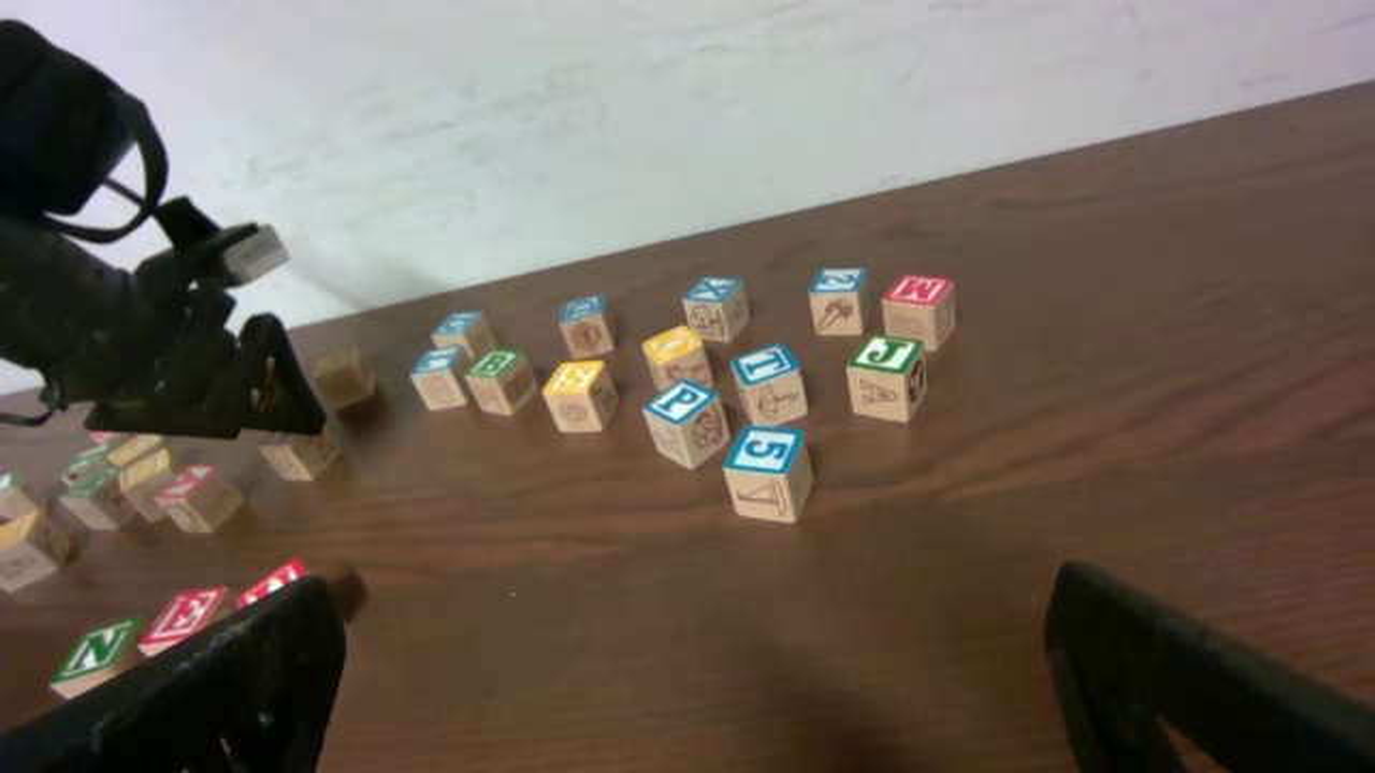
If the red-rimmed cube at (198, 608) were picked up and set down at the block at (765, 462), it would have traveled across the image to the right.
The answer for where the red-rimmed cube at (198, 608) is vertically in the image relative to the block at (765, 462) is down.
